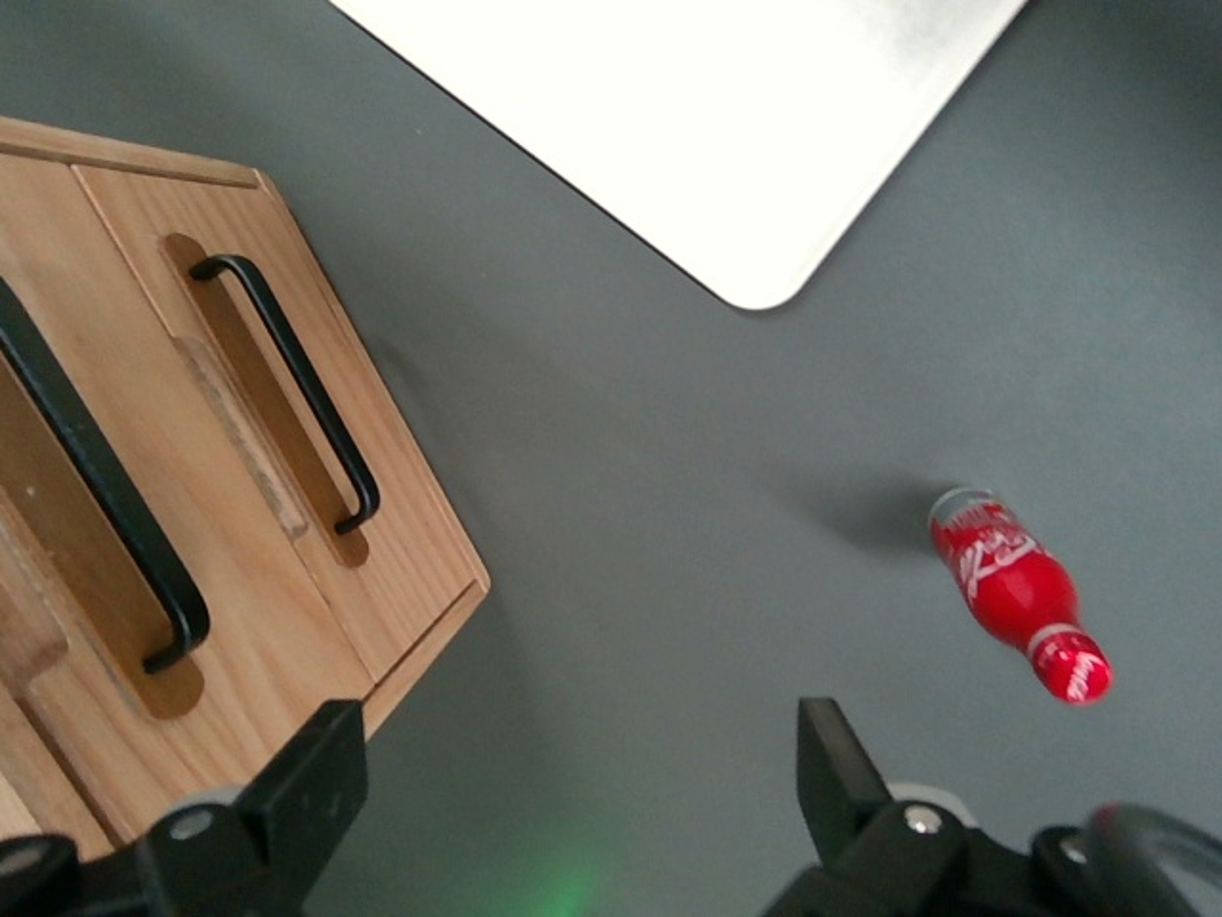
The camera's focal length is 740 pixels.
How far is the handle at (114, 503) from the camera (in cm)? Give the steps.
True size ≈ 13.8 cm
Endpoints: (32, 320), (183, 656)
Size in pixels = √((183 - 32)² + (656 - 320)²) = 368 px
Distance from the camera = focal length × true size / size in pixels = 740 × 13.8 / 368 = 27.8 cm
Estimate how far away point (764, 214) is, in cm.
46.2
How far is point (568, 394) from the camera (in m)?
0.519
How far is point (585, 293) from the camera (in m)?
0.497
